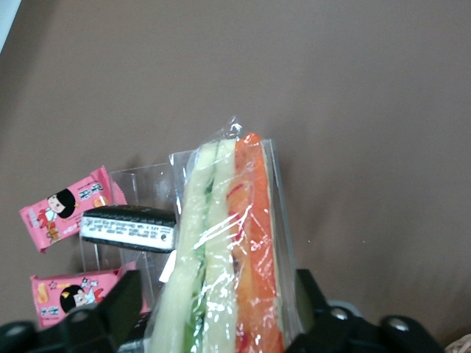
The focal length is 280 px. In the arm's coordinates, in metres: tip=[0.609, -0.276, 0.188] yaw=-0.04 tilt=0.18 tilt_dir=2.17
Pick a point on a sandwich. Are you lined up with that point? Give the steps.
Sandwich: pixel (224, 257)
Going straight down, the gripper lands at: (220, 274)
Gap right in the picture ≈ 0.006 m
Gap up in the picture ≈ 0.015 m
Picture right, in the arm's axes = (cos(yaw), sin(yaw)) = (cos(-0.04), sin(-0.04)) = (0.999, -0.040)
Picture up, in the arm's axes = (-sin(yaw), cos(yaw)) = (0.040, 0.999)
Move = gap right · picture right + gap up · picture up = 0.006 · (0.999, -0.040) + 0.015 · (0.040, 0.999) = (0.007, 0.015) m
Goal = tip + move = (0.609, -0.276) + (0.007, 0.015) = (0.616, -0.261) m
Distance to move = √(0.007² + 0.015²) = 0.017 m
Lined up (within 0.02 m)? 0.017 < 0.02, so yes
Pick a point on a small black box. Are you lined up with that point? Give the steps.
Small black box: pixel (128, 227)
Going straight down, the gripper lands at: (220, 274)
Gap right in the picture ≈ -0.082 m
Gap up in the picture ≈ 0.017 m
Picture right, in the arm's axes = (cos(yaw), sin(yaw)) = (cos(-0.04), sin(-0.04)) = (0.999, -0.040)
Picture up, in the arm's axes = (-sin(yaw), cos(yaw)) = (0.040, 0.999)
Move = gap right · picture right + gap up · picture up = -0.082 · (0.999, -0.040) + 0.017 · (0.040, 0.999) = (-0.081, 0.020) m
Goal = tip + move = (0.609, -0.276) + (-0.081, 0.020) = (0.528, -0.256) m
Distance to move = √((-0.081)² + 0.020²) = 0.083 m
Lined up (within 0.02 m)? 0.083 ≥ 0.02, so no
